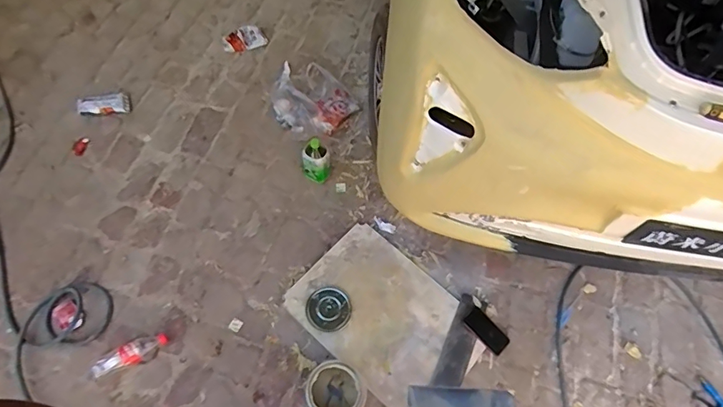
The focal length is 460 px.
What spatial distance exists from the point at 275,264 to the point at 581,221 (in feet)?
3.132

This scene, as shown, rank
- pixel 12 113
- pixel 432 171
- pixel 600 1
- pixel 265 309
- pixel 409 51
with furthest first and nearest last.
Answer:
pixel 12 113 > pixel 265 309 > pixel 432 171 > pixel 409 51 > pixel 600 1

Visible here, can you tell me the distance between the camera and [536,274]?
1.552 metres

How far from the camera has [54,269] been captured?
1.510m

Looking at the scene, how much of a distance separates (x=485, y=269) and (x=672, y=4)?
934 mm

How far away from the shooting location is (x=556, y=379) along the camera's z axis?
1.416m

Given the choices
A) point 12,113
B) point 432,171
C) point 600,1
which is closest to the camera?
point 600,1

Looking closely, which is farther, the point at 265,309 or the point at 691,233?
the point at 265,309

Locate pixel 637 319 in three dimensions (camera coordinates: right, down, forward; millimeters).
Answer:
(903, 379, 1497)

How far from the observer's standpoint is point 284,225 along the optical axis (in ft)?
5.301

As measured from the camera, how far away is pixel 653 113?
2.830 ft

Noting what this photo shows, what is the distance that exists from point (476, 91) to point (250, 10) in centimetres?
145.9

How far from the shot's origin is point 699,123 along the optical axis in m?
0.856

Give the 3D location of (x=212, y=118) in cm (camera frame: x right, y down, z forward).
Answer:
(-58.1, -33.0, 178.1)

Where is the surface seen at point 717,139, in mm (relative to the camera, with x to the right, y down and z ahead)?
(672, -121, 862)

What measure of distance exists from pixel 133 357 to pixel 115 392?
0.350 ft

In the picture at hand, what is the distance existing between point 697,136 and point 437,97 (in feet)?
1.650

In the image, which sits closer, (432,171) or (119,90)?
(432,171)

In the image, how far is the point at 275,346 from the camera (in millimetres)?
1428

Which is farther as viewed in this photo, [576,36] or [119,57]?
[119,57]

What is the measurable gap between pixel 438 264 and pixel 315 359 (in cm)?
51.1

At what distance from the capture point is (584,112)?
35.13 inches

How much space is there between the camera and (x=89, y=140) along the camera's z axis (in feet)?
5.581
